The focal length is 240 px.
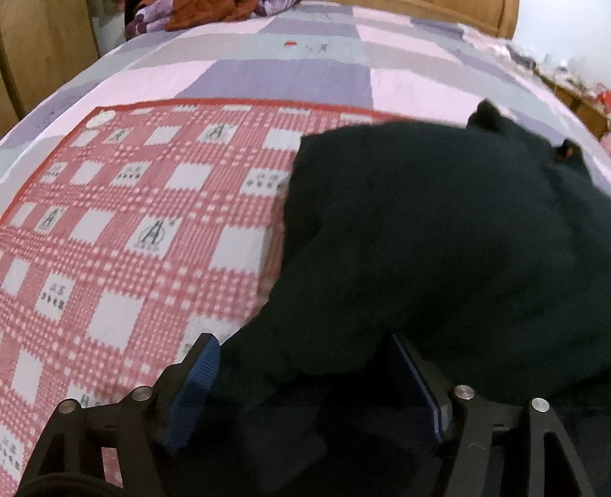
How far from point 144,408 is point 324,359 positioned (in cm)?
7.6

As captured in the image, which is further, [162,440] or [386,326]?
[386,326]

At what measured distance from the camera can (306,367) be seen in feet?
0.322

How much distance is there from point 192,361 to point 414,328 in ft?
0.330

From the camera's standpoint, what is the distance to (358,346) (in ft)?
0.329

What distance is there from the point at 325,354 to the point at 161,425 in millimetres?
73

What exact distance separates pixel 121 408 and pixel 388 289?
11.7 centimetres

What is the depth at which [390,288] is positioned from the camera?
102 mm

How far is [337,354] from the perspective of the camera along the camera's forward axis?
3.90 inches

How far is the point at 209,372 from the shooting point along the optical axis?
3.72 inches

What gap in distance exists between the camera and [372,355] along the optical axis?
0.327 feet

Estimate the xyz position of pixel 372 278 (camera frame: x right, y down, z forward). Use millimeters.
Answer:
(32, 10, 104)

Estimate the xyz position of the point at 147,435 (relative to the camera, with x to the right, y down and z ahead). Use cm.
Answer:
(-4.4, 5.2, 4.4)

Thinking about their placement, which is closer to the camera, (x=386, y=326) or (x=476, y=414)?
(x=476, y=414)

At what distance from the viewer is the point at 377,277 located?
4.09 inches

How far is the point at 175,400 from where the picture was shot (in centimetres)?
6.3

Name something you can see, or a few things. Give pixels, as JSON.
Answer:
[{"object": "red-and-white checked cloth", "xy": [114, 229]}, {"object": "bed sheet", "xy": [286, 76]}, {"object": "large dark garment", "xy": [438, 248]}]
